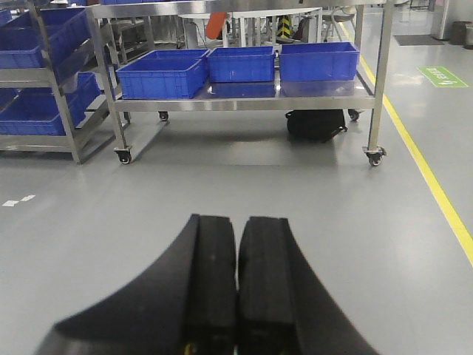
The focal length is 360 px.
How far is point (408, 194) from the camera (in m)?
1.711
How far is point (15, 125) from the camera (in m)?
2.114
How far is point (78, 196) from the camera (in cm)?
185.2
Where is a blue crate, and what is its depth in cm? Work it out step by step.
Position in the image: (309, 62)
Opposite edges: (279, 62), (357, 61)
Apparent span = sqrt((357 - 279)^2 + (62 - 61)^2) = 78 px
True span ≈ 43.7 cm
Depth = focal length * true span / apparent span = 360 * 43.7 / 78 = 201.7 cm
